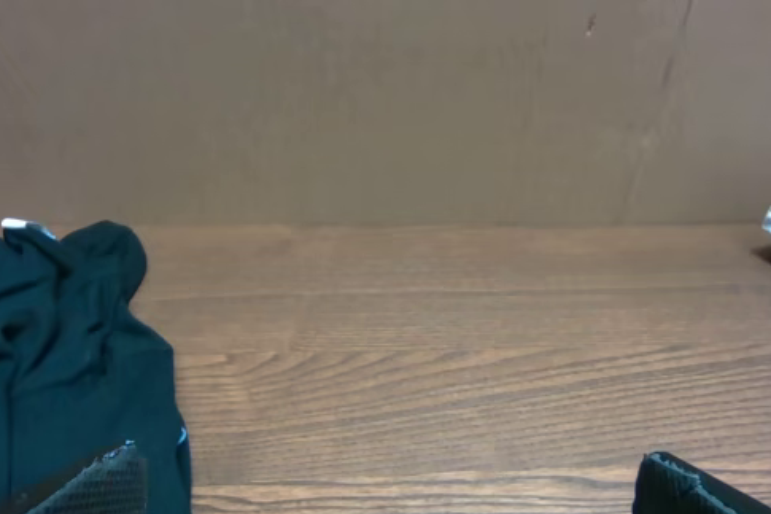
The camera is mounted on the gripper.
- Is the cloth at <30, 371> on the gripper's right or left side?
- Left.
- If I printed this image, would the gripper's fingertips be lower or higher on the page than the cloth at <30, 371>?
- Lower.
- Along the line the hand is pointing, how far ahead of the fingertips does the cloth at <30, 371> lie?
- 18.2 cm.
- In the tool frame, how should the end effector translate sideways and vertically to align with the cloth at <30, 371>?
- Left by 21.8 cm, down by 10.8 cm.
